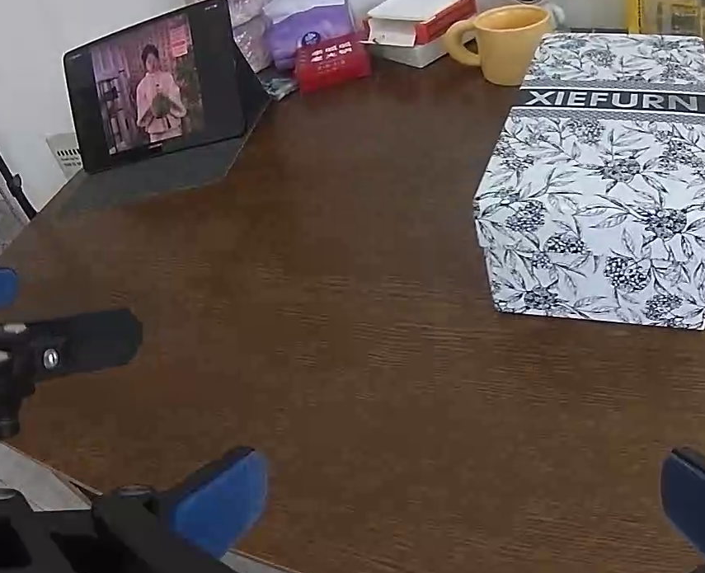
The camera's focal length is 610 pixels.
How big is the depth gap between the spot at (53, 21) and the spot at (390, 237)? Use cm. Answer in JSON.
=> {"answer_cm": 68.8}
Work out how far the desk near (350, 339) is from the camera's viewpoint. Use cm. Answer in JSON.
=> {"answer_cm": 47.3}
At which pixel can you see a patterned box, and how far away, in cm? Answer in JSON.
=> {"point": [608, 190], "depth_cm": 34.9}
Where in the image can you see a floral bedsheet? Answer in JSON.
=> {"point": null}
